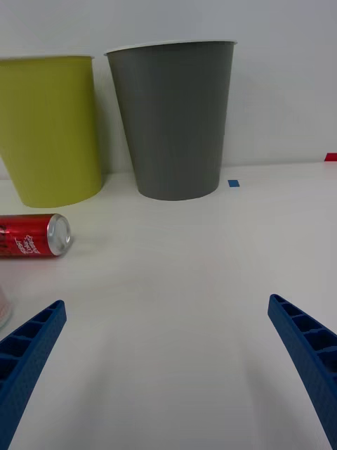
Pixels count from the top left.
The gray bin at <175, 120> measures 16.8 cm across.
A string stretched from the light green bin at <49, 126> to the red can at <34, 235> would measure 19.0 cm.
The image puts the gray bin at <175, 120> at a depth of 40.4 cm.
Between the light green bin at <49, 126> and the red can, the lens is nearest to the red can.
